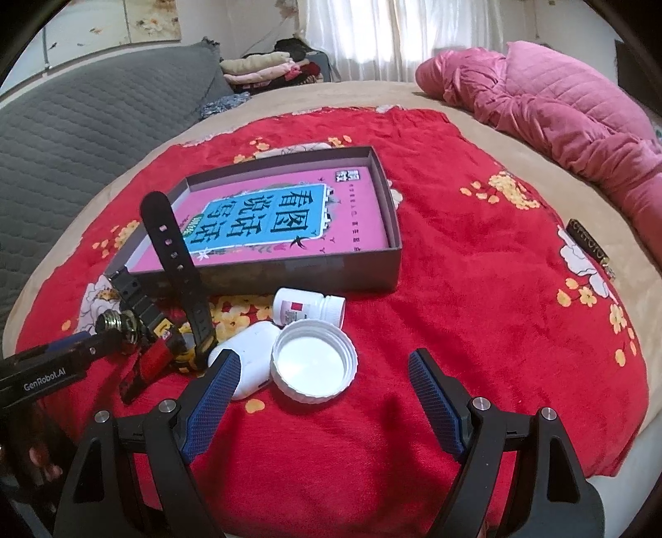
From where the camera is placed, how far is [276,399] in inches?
5.62

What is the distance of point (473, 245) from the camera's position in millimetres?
213

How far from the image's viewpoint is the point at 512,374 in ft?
0.407

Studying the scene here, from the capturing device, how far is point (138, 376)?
14.4cm

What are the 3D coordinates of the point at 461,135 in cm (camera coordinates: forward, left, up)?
(44.0, -30.0, 32.9)

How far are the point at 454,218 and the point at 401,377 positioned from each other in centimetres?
17.8

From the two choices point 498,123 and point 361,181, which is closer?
point 361,181

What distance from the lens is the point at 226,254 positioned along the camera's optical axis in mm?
233

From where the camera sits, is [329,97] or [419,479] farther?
[329,97]

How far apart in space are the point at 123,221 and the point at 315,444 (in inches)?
18.05

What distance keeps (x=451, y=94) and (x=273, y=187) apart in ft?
2.555

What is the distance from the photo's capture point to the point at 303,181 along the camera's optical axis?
1.040 feet

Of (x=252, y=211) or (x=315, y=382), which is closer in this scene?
(x=315, y=382)

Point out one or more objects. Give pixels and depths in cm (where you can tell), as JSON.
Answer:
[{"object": "small white bottle", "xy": [308, 308], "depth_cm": 16.3}, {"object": "white lid", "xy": [313, 361], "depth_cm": 14.5}, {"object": "shallow grey box", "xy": [289, 275], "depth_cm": 18.2}, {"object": "grey padded headboard", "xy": [83, 123]}, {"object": "white case", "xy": [248, 358], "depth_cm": 15.2}, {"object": "pink quilted jacket", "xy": [558, 116]}]

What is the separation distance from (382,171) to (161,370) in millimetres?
278

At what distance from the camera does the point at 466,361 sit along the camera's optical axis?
137mm

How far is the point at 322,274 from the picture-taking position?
0.593 ft

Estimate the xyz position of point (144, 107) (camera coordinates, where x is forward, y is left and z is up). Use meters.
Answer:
(0.689, 0.783, 0.763)
